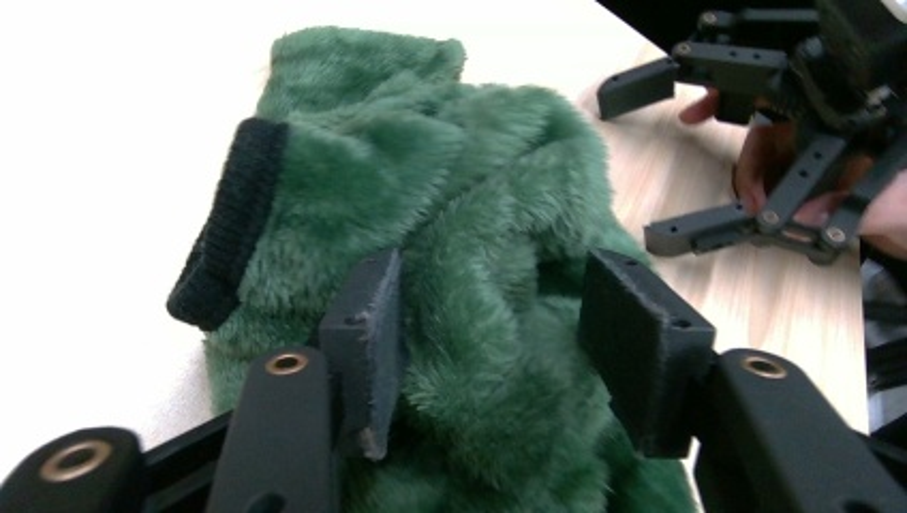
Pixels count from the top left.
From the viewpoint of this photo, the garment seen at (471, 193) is 4 in away.
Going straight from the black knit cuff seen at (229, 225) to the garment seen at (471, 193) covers 2 in.
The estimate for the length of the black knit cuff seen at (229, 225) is 2 in.
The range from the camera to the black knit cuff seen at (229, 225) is 4 in.
